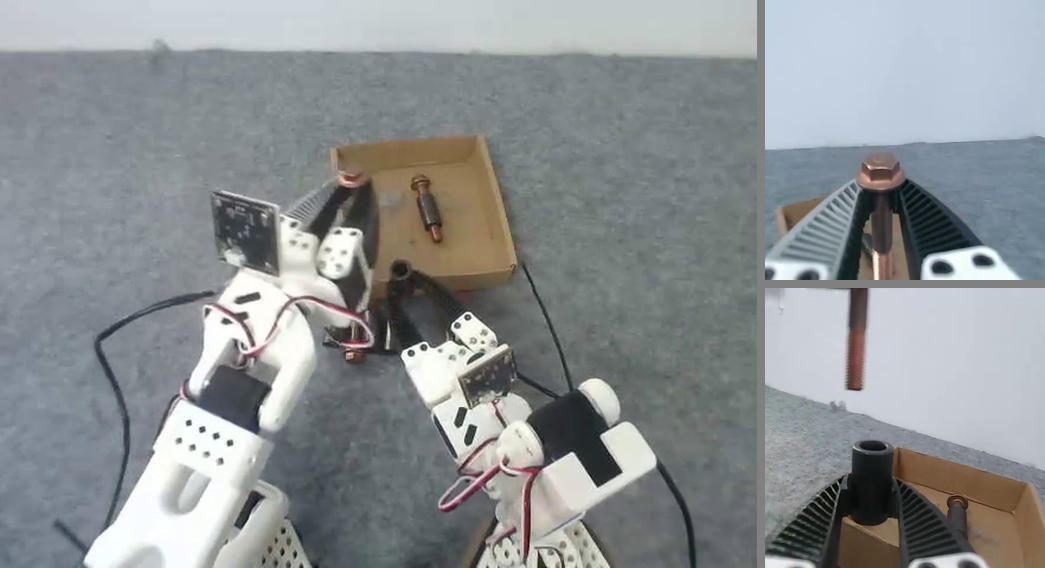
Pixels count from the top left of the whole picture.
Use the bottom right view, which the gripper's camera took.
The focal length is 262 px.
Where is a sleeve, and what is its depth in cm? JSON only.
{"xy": [871, 478], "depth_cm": 11.2}
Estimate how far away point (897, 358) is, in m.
0.430
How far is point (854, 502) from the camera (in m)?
0.117
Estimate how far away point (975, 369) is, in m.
0.379
